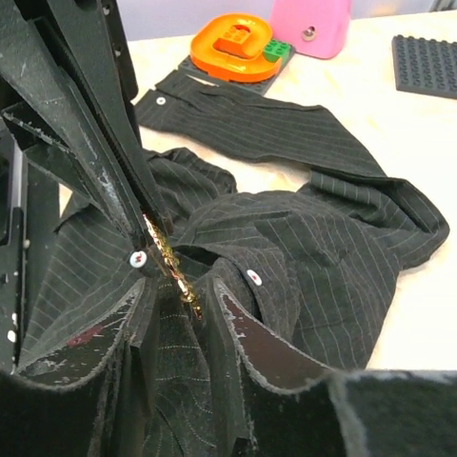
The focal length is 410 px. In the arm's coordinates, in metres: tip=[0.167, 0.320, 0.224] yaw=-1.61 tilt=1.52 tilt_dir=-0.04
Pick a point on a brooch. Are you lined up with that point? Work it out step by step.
Brooch: at (172, 262)
Where the gripper would land, going straight down: (174, 422)
Error right in the picture: about -0.002 m
Error up in the picture: about 0.011 m
Picture right, in the arm's axes = (cos(yaw), sin(yaw)) = (cos(-1.61), sin(-1.61)) = (-0.039, -0.999)
Picture up, in the arm's axes = (-sin(yaw), cos(yaw)) = (0.999, -0.039)
Move = error right * picture right + error up * picture up = -0.002 * (-0.039, -0.999) + 0.011 * (0.999, -0.039) = (0.011, 0.002) m
New position = tip + move = (0.167, 0.320) + (0.011, 0.002) = (0.178, 0.322) m
Distance to move = sqrt(0.011^2 + 0.002^2) = 0.011 m
Lined up (within 0.02 m)? 0.011 < 0.02, so yes
